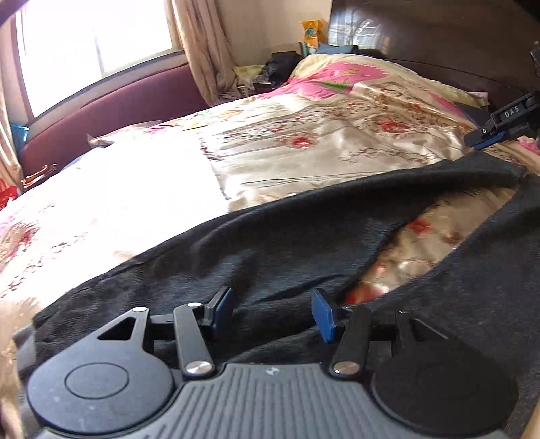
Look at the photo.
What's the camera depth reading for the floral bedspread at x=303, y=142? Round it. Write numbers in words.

twenty-one inches

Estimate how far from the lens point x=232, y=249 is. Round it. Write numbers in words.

eleven inches

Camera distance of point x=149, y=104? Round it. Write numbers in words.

sixty-two inches

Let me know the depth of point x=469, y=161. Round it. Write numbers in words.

fourteen inches

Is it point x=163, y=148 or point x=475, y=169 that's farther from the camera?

point x=163, y=148

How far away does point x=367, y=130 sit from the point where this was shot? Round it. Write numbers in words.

twenty-two inches

